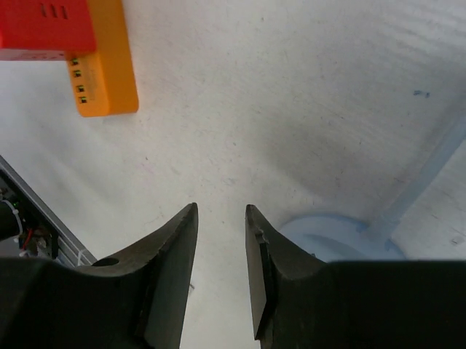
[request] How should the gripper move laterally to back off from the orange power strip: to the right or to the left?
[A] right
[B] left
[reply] [A]
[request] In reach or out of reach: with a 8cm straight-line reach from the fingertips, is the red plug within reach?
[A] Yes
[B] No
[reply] [B]
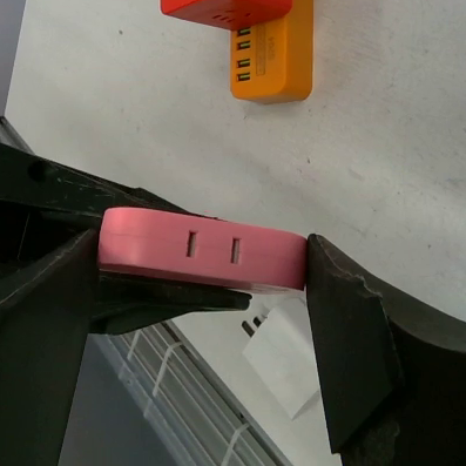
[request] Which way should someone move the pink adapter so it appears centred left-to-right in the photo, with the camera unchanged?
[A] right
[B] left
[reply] [A]
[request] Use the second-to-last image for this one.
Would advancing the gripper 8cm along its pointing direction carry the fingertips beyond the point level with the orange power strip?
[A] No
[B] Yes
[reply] [A]
